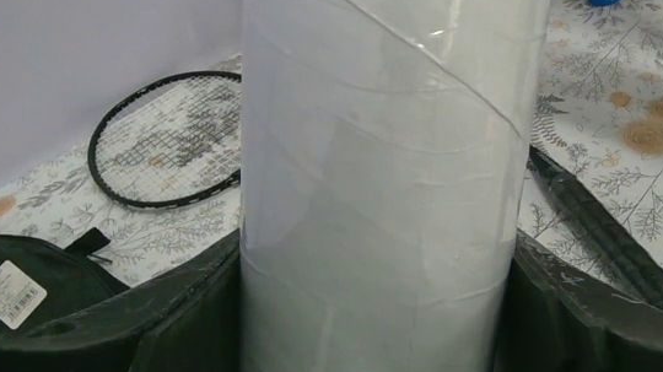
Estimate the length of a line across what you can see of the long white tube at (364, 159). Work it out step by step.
Physical size ≈ 5.1 cm
Edge pixels: (244, 158), (524, 162)
Size in the image = √((524 − 244)² + (162 − 158)²) = 280 px
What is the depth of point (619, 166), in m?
0.435
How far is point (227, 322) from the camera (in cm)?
10.5
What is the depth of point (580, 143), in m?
0.461
